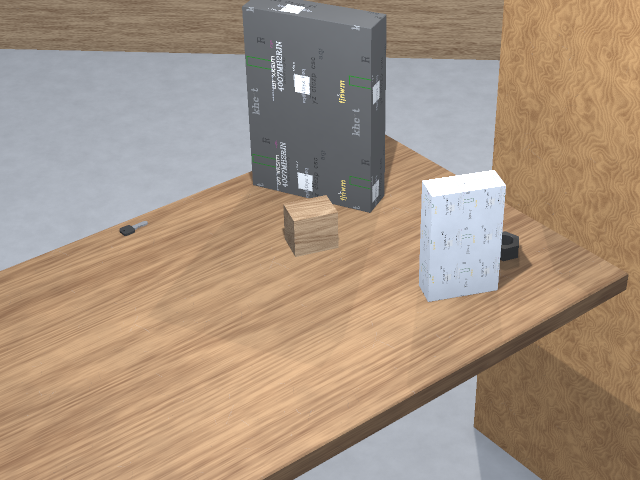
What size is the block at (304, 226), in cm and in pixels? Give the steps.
Real size ≈ 7.6 cm
Opposite edges: (284, 231), (337, 220)
Apparent size = √((337 - 284)² + (231 - 220)²) = 54 px
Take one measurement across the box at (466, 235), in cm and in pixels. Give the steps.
Real size ≈ 10.3 cm
Opposite edges: (420, 234), (501, 237)
Apparent size = √((501 - 420)² + (237 - 234)²) = 81 px
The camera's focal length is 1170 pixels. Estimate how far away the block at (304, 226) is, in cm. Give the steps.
Depth = focal length × real size / apparent size = 1170 × 7.6 / 54 = 164.7 cm
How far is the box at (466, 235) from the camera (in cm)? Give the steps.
Depth = focal length × real size / apparent size = 1170 × 10.3 / 81 = 148.8 cm
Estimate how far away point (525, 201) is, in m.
2.151
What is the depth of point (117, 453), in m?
1.293
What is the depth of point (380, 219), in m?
1.677
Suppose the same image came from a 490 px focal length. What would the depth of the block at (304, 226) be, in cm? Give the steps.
Depth = focal length × real size / apparent size = 490 × 7.6 / 54 = 69.0 cm
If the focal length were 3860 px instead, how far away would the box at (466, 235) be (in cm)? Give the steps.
Depth = focal length × real size / apparent size = 3860 × 10.3 / 81 = 490.8 cm
